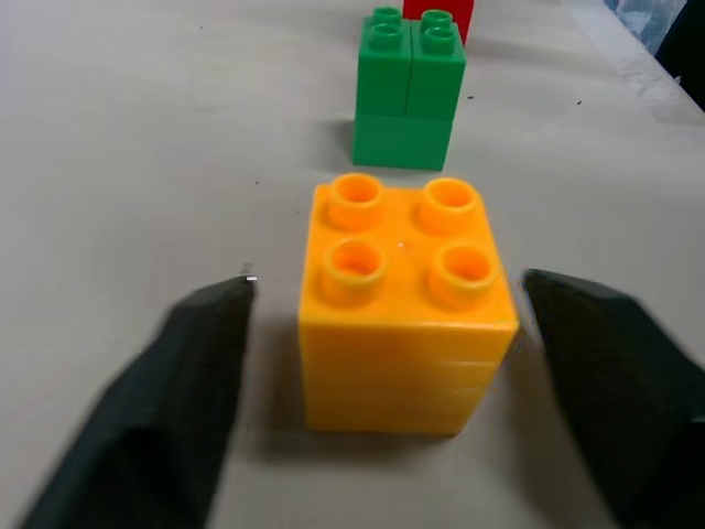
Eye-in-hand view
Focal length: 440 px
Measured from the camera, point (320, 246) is 76 millimeters away.
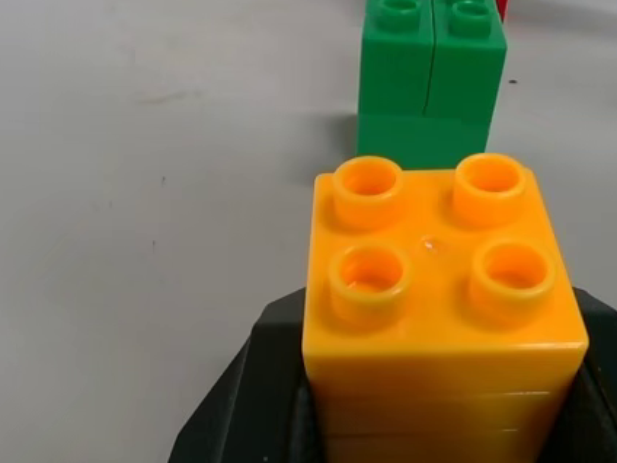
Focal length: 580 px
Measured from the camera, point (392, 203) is 77 millimeters away.
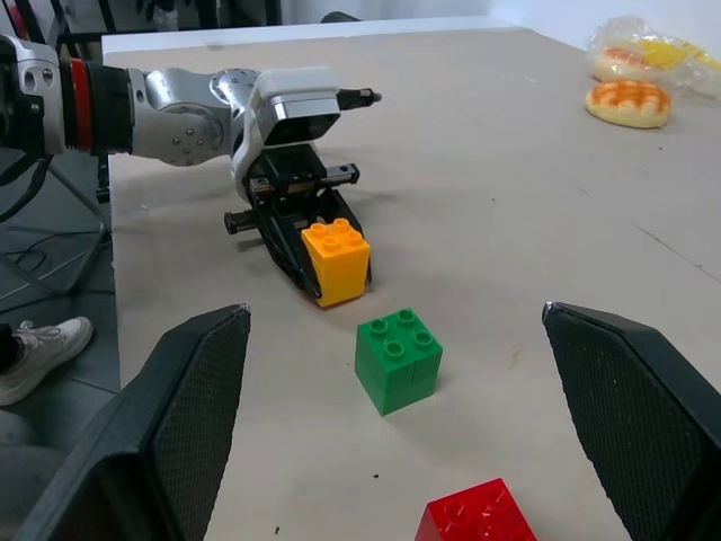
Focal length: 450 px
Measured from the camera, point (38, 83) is 255 millimeters away.
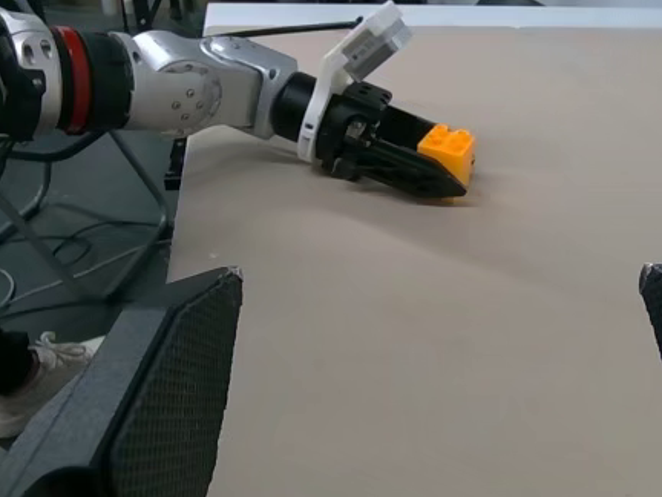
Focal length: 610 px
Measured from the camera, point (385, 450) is 245 millimeters away.
